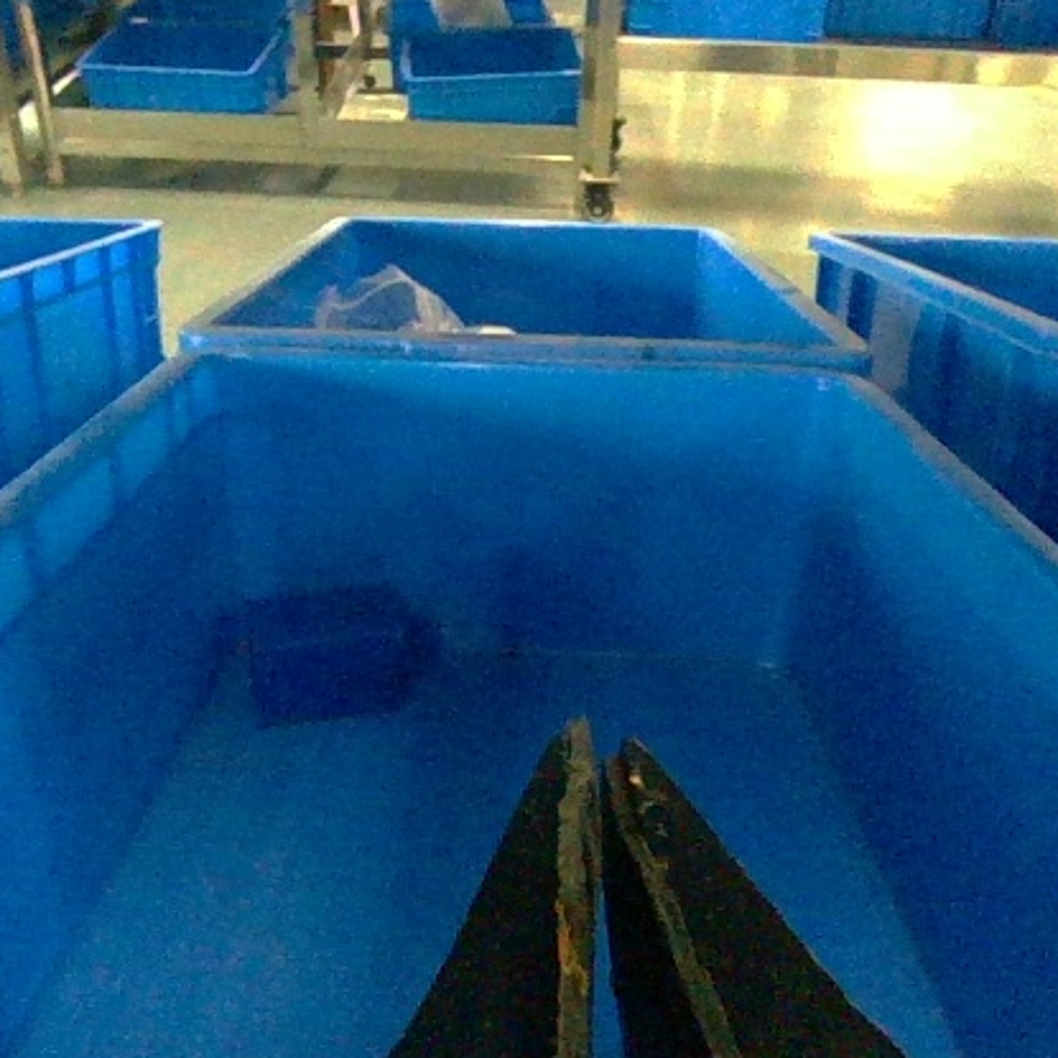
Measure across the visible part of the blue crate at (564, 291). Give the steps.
Real span: about 34.0 cm
Edge pixels: (257, 284), (807, 298)
Apparent span = sqrt((807 - 257)^2 + (298 - 284)^2) = 550 px
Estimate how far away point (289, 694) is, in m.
0.469
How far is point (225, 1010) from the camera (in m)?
0.330
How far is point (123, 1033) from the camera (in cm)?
31.9
